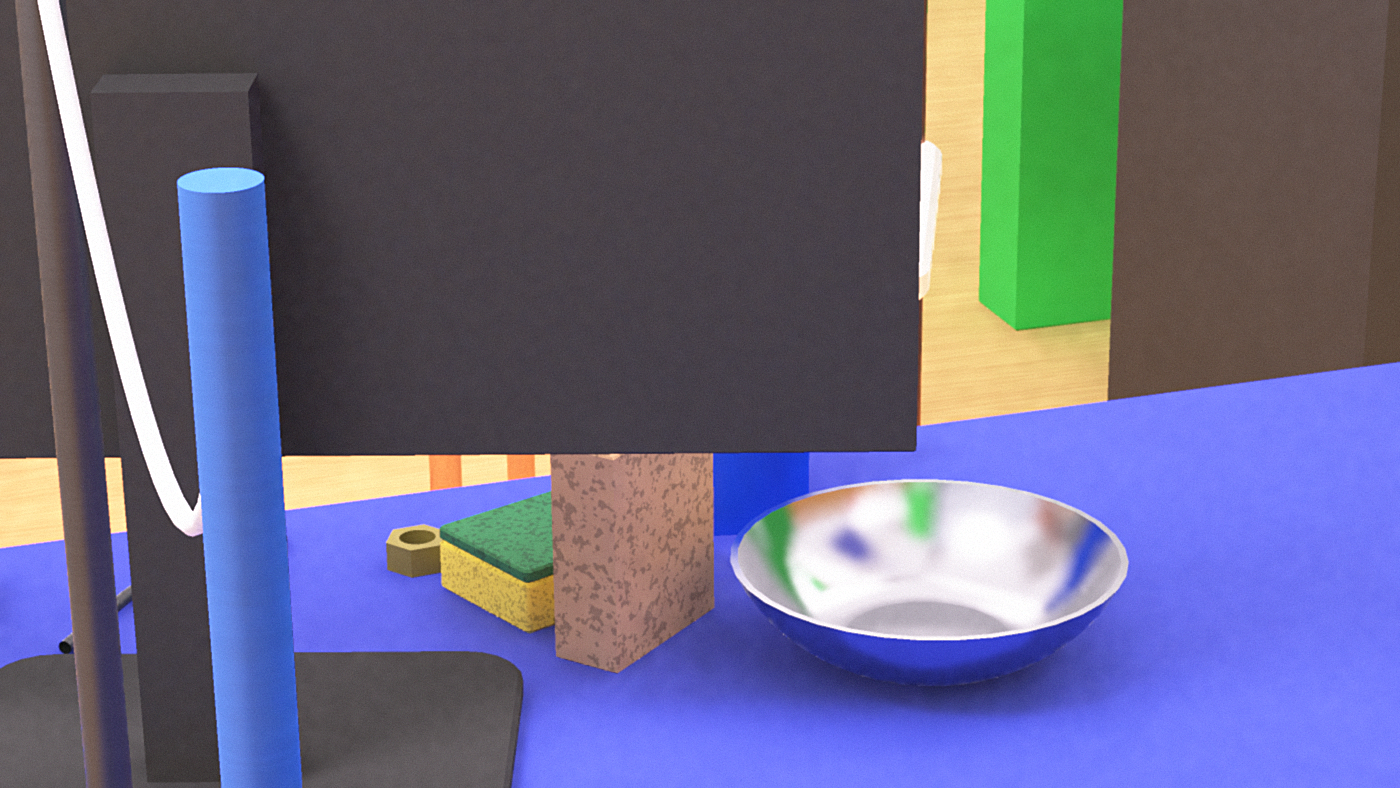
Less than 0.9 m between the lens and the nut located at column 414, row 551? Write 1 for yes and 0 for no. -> 0
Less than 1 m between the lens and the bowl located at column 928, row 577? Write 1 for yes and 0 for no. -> 0
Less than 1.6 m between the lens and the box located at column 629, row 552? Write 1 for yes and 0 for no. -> 1
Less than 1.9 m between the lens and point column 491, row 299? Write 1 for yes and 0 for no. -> 1
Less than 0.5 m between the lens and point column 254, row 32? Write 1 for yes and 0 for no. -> 0
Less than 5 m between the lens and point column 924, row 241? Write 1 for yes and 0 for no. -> 1
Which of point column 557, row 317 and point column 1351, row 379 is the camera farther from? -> point column 1351, row 379
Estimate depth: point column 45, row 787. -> 1.16 m
